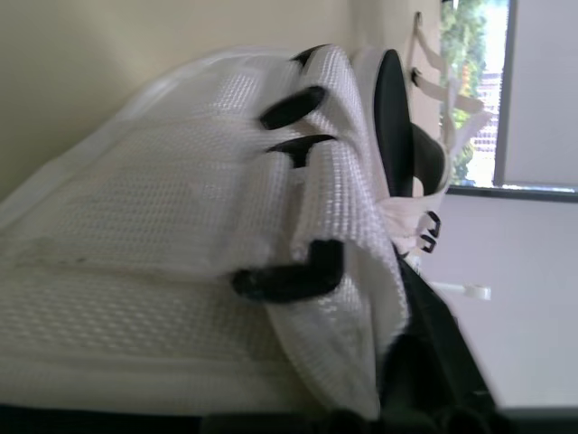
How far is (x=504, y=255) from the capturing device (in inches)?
32.97

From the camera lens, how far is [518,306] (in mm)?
750

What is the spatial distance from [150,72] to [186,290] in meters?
0.073

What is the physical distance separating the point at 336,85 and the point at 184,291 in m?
0.057

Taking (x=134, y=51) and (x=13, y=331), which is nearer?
(x=13, y=331)

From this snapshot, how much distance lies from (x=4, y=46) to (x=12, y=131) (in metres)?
0.017

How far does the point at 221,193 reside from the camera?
6.7cm

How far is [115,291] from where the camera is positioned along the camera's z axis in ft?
0.211

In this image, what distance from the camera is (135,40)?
0.098 metres

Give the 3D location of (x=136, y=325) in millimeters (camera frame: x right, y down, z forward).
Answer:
(-27, 19, 62)

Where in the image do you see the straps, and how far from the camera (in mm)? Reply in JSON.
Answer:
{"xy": [291, 282], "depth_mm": 59}

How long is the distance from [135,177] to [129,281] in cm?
2.2

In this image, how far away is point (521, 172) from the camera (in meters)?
0.983

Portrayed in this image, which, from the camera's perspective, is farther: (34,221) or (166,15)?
(166,15)

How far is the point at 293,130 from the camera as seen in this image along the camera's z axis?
0.077 meters

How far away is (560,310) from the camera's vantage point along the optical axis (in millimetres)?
720

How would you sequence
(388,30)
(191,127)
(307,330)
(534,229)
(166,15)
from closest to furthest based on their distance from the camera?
(307,330), (191,127), (166,15), (388,30), (534,229)

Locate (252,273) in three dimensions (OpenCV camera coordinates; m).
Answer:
(-0.006, 0.009, 0.061)
